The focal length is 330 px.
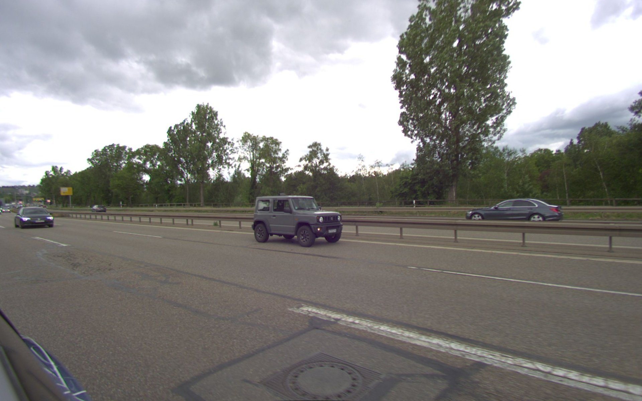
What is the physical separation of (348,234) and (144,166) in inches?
2913

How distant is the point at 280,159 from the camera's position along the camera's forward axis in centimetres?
5373

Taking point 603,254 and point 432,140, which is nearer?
point 603,254

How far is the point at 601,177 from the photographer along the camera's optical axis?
3055cm

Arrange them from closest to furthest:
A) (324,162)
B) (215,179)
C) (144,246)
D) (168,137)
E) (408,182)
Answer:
(144,246)
(408,182)
(324,162)
(168,137)
(215,179)

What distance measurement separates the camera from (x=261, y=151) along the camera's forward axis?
5182cm

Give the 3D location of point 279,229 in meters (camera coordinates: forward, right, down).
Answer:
(11.79, -1.28, 1.03)

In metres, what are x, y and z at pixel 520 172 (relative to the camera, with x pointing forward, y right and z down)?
(35.95, 22.02, -2.79)

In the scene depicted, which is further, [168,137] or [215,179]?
[215,179]

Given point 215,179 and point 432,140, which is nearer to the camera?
point 432,140

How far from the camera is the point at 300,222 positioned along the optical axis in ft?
41.1

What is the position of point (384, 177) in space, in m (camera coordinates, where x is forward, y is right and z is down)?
(43.43, 8.93, -2.71)

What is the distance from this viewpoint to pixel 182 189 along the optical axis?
7376 cm

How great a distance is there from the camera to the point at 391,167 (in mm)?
44427

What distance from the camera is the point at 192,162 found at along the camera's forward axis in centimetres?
6701

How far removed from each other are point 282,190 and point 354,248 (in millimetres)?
43654

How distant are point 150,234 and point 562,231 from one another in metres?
16.9

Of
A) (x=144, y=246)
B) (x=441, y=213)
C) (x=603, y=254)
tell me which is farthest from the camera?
(x=441, y=213)

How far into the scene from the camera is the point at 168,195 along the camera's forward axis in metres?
73.2

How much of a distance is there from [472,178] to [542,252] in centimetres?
2411

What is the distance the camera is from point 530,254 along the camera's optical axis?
341 inches

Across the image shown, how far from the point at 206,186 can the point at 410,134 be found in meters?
53.3

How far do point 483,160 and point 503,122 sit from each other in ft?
17.2
